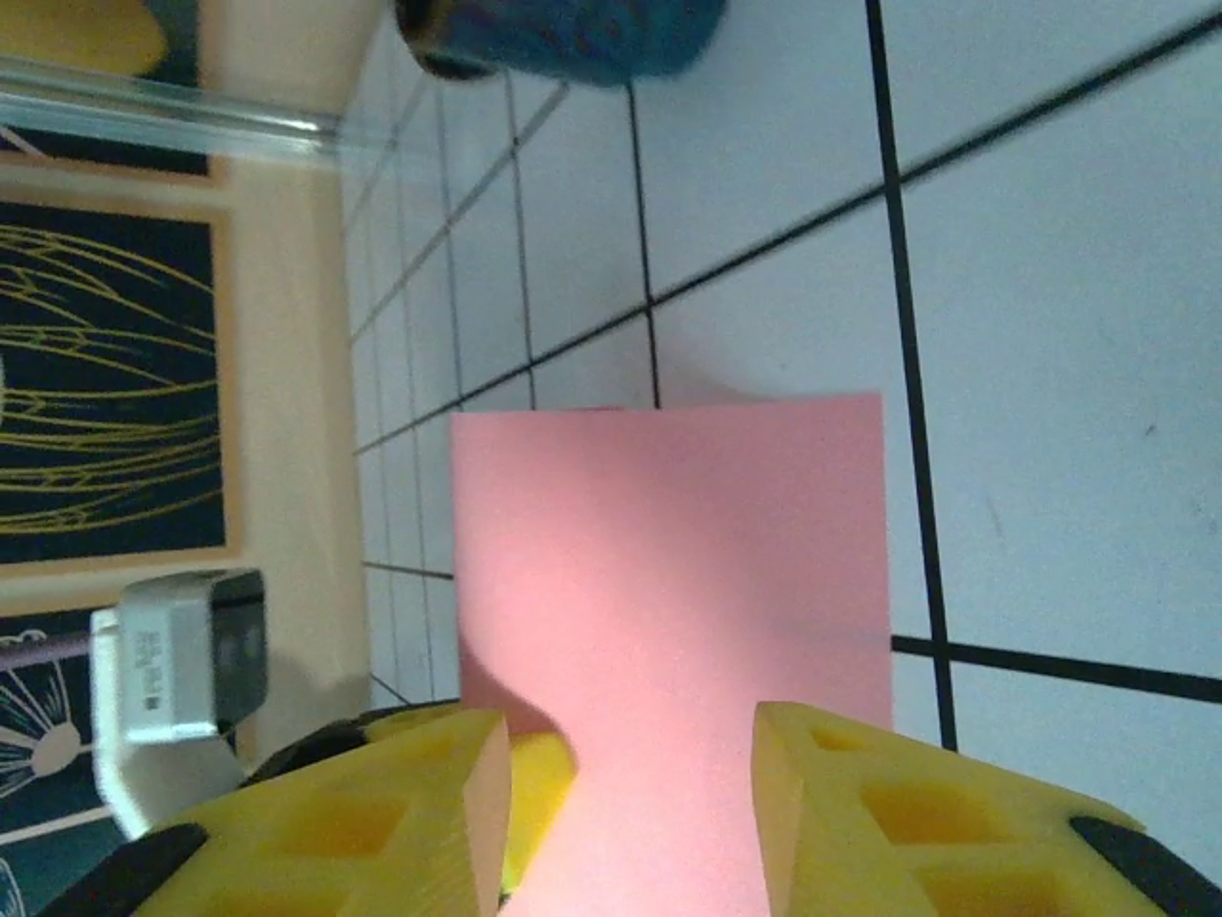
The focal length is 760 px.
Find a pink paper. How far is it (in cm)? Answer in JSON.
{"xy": [757, 558], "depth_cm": 19.9}
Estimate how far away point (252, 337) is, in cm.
72.0
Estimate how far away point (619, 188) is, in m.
0.262
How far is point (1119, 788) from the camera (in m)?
0.128
